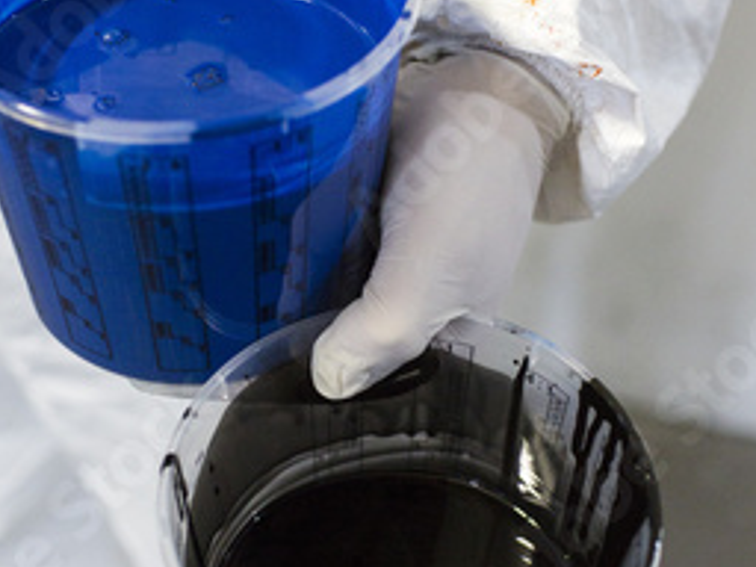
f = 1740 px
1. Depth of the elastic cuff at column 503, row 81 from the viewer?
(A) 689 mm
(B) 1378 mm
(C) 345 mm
(A)
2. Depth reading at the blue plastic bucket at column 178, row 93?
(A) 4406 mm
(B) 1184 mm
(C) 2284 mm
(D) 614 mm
(D)
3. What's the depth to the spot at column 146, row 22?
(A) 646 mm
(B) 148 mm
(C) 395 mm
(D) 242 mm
(A)
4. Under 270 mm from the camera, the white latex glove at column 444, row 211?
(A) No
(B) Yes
(A)
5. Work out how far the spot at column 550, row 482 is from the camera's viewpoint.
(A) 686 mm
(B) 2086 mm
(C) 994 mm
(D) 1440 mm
(A)
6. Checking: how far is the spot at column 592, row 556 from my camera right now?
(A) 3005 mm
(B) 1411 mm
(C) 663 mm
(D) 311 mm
(C)
